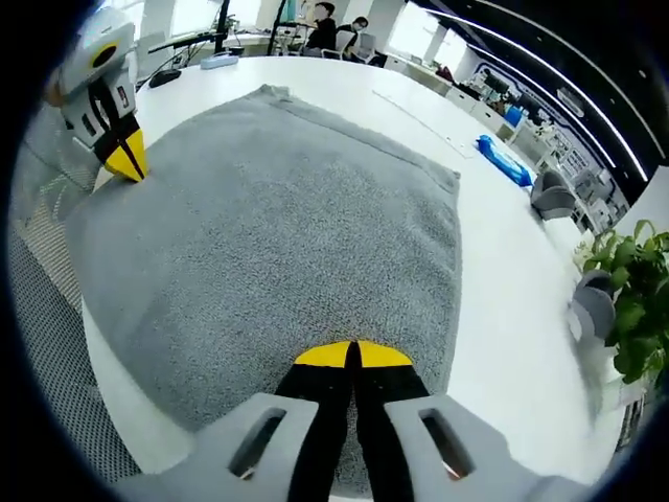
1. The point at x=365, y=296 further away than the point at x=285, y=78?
no
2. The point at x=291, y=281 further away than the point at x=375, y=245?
no
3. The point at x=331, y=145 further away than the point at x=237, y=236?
yes
